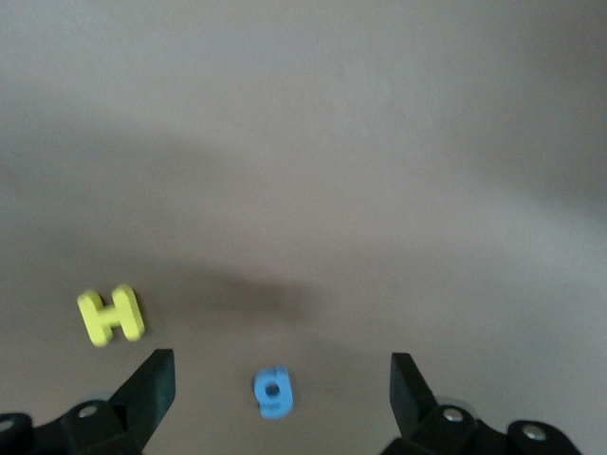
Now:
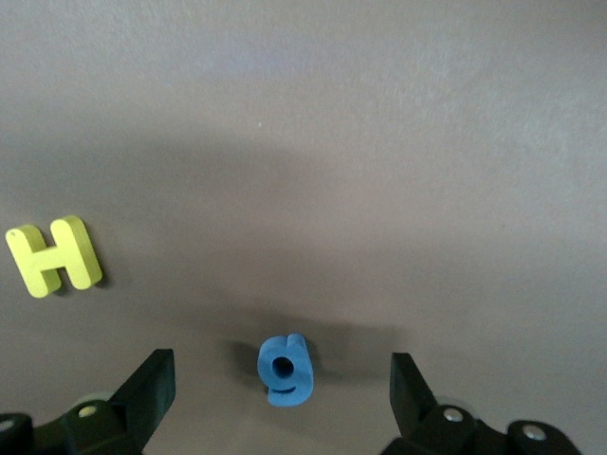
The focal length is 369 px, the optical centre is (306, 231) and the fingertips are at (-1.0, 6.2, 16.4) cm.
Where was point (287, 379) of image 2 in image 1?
[275, 398]
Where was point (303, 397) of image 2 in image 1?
[286, 411]
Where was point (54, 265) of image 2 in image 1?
[112, 323]
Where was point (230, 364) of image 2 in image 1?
[235, 388]
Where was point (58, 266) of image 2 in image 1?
[115, 323]
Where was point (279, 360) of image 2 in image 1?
[269, 385]
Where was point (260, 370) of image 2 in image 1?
[256, 392]
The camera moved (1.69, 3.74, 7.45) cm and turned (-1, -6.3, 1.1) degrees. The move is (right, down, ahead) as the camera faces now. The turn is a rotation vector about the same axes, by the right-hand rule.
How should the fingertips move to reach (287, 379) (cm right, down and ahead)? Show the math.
Same point in image 1: (275, 398)
Lens distortion: small
Without the rotation = (275, 398) rotated by (1, 6.3, -1.1) degrees = (319, 390)
Disparity in x = 319 - 287 = 32 px
Pixels from centre = 319 - 306 = 13 px
Depth = (focal length * move right - pixels from centre * move ahead) / disparity = (369 * 1.69 - 13 * 7.45) / 32 = (623.61 - 96.85) / 32 = 526.76 / 32 = 16.5 cm
Right of the camera = (x - centre x) * depth / focal length = (287 - 306) * 16.5 / 369 = -0.8 cm
Down from the camera = (y - centre y) * depth / focal length = (379 - 231) * 16.5 / 369 = 6.6 cm
Offset = (right, down, depth) - fingertips = (-0.8, 6.6, 16.5) - (-1.0, 6.2, 16.4) = (0.2, 0.4, 0.1) cm
Would closing now pinch that exact spot? yes
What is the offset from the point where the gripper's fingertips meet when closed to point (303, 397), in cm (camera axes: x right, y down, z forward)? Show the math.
Same point in image 1: (286, 411)
Lens distortion: small
Without the rotation = (286, 411) rotated by (1, 6.3, -1.1) degrees = (330, 403)
Disparity in x = 330 - 303 = 27 px
Pixels from centre = 330 - 306 = 24 px
Depth = (focal length * move right - pixels from centre * move ahead) / disparity = (369 * 1.69 - 24 * 7.45) / 27 = (623.61 - 178.8) / 27 = 444.81 / 27 = 16.5 cm
Right of the camera = (x - centre x) * depth / focal length = (303 - 306) * 16.5 / 369 = -0.1 cm
Down from the camera = (y - centre y) * depth / focal length = (397 - 231) * 16.5 / 369 = 7.4 cm
Offset = (right, down, depth) - fingertips = (-0.1, 7.4, 16.5) - (-1.0, 6.2, 16.4) = (0.9, 1.2, 0.1) cm
Would closing now pinch that exact spot? maybe
